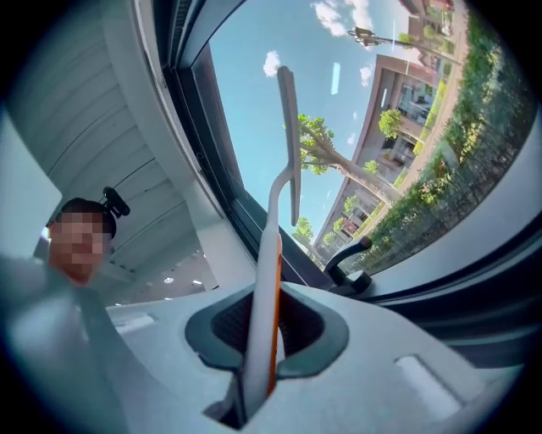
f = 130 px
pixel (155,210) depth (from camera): 132.6cm
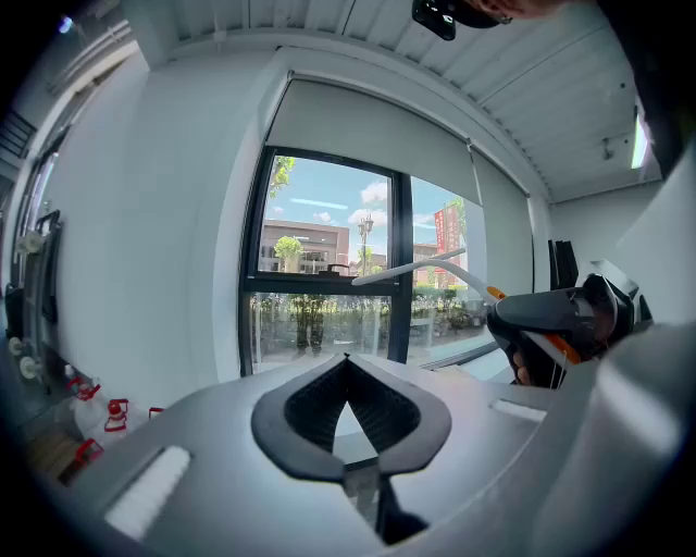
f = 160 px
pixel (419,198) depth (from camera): 101.4cm
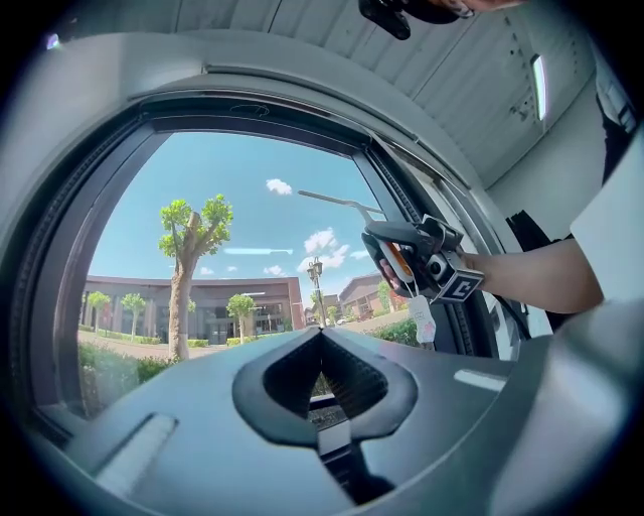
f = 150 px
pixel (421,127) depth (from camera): 100.6cm
